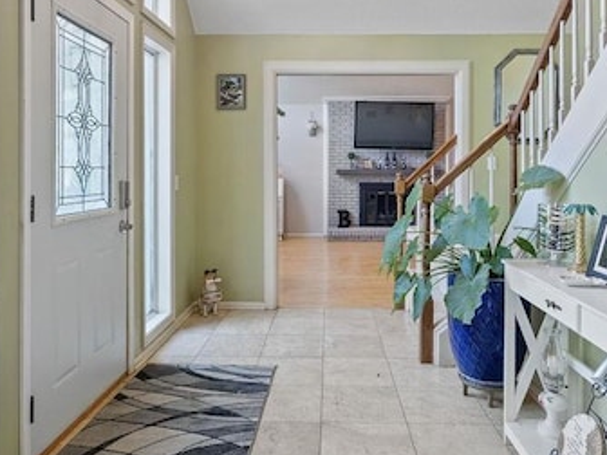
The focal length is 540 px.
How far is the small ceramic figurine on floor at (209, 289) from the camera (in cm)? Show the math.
Opposite edges: (214, 268), (206, 316)
Physical size ≈ 36.9 cm
Apparent size = √((214 − 206)² + (316 − 268)²) = 49 px
Distance = focal length × physical size ÷ apparent size = 540 × 36.9 ÷ 49 = 406.7 cm
